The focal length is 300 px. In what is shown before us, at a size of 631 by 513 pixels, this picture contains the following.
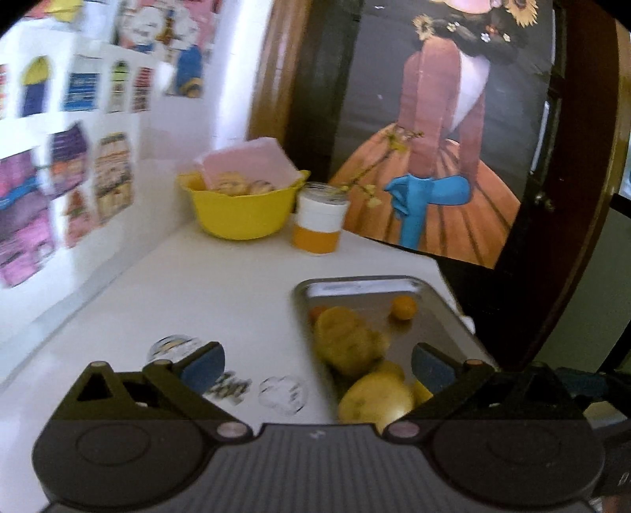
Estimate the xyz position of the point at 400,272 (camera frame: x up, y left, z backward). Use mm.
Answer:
(3, -141, -487)

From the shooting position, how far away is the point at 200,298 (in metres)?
0.327

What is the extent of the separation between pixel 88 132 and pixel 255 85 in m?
0.374

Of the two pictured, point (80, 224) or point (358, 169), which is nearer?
point (80, 224)

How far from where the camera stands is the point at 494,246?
2.643 feet

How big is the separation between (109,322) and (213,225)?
9.10 inches

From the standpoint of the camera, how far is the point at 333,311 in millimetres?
275

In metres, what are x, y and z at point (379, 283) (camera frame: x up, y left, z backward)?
(-0.014, -0.087, -0.403)

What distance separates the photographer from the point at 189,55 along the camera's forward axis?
1.062ft

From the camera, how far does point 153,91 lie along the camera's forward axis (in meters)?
0.285

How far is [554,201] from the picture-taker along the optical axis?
2.176 feet

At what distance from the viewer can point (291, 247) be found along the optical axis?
1.602 ft

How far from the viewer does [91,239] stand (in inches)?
9.72

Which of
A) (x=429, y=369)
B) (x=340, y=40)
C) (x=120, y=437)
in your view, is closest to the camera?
(x=120, y=437)

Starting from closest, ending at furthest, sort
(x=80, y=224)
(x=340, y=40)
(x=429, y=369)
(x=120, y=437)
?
(x=120, y=437) < (x=429, y=369) < (x=80, y=224) < (x=340, y=40)

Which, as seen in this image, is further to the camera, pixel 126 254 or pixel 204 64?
pixel 204 64

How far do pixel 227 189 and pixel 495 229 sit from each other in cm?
78.3

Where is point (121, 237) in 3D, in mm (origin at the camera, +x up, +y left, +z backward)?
(47, 250, -312)

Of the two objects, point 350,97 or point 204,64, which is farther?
point 350,97

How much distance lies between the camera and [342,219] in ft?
1.530

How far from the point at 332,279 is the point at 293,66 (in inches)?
16.48

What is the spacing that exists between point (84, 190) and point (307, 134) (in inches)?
24.10

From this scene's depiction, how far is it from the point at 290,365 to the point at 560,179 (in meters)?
0.944
